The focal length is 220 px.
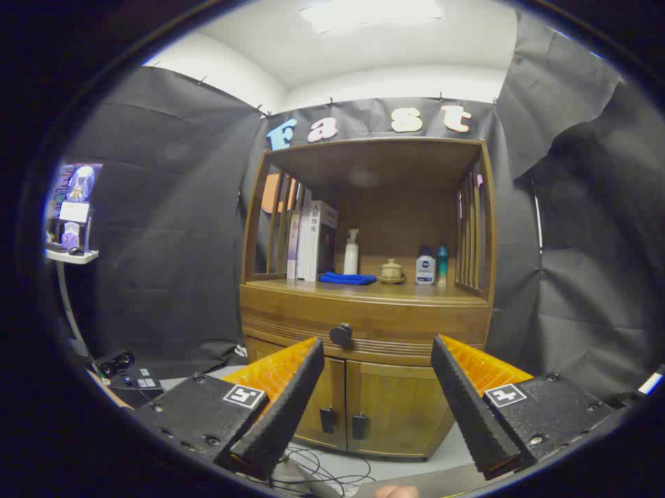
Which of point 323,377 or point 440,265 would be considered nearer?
point 323,377

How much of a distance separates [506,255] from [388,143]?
0.780m

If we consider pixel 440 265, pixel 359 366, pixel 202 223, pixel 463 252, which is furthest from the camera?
pixel 202 223

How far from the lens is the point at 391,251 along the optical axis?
739 mm

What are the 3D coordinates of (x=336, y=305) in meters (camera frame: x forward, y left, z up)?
(0.420, -0.004, -0.124)

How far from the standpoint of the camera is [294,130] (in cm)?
133.1

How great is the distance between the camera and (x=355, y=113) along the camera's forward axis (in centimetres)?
116.9

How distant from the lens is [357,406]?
38.2 centimetres

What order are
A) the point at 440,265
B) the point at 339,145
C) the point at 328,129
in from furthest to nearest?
the point at 328,129
the point at 440,265
the point at 339,145

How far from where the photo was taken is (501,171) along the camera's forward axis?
80.2 cm

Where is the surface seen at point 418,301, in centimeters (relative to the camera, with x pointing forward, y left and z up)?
(37.6, -15.5, -11.2)

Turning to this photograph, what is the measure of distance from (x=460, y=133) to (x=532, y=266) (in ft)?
2.909

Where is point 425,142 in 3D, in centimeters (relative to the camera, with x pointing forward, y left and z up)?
(42.0, -19.7, 28.2)

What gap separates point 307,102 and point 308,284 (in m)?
1.688

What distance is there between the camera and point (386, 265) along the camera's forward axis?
661 millimetres

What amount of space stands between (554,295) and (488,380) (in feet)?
3.085

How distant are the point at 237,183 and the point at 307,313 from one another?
3.983 feet

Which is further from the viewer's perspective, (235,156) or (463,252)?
(235,156)

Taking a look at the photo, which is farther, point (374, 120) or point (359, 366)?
point (374, 120)

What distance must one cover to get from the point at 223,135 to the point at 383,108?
3.424ft

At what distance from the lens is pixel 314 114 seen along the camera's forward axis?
129.3 centimetres

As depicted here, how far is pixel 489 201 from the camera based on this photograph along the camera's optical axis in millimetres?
340

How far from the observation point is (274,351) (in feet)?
1.511
